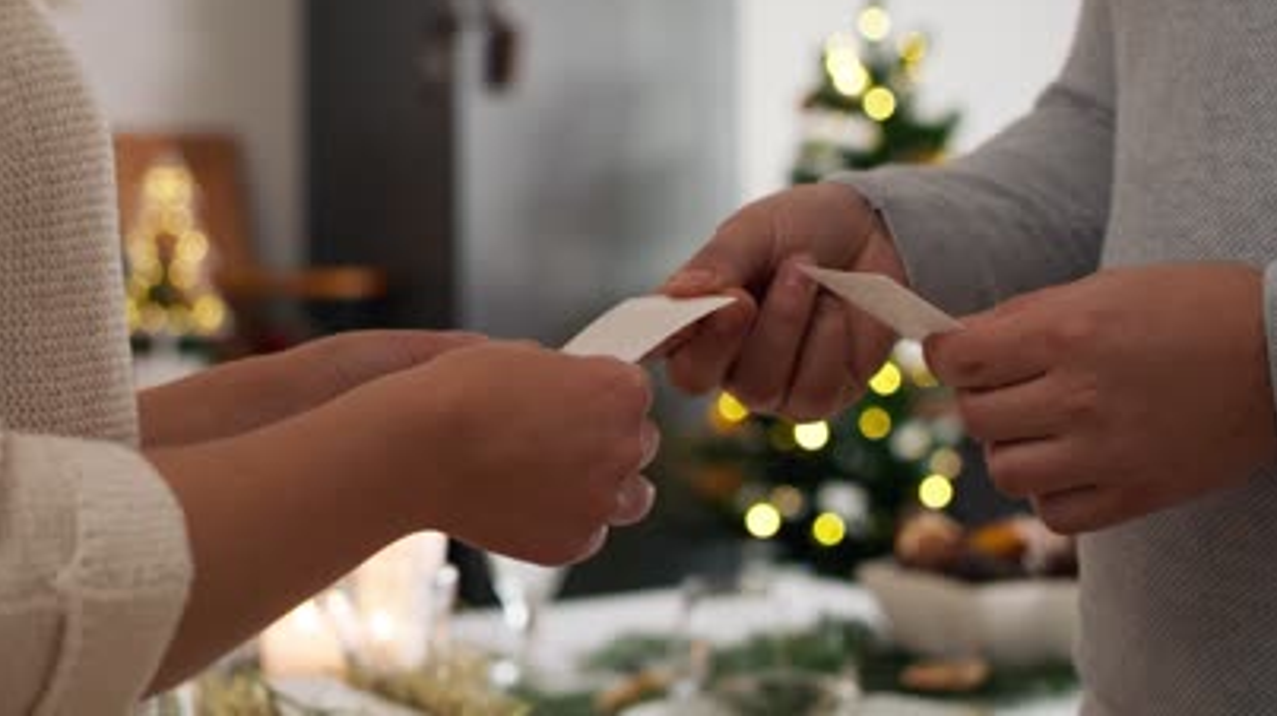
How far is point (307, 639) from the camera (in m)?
1.36
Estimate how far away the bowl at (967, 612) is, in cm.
167.6
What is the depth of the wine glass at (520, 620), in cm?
151.6
